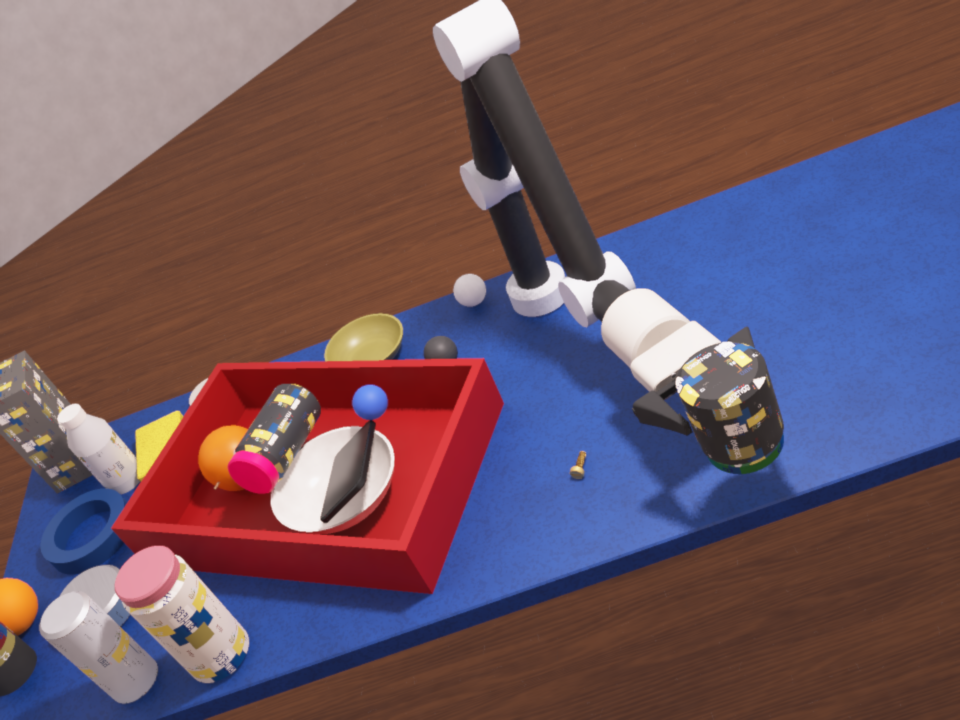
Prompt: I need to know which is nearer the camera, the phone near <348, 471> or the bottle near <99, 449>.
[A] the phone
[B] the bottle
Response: A

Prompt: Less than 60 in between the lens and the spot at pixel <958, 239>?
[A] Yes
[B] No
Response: A

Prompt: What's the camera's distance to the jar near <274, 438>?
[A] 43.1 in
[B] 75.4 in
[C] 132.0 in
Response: A

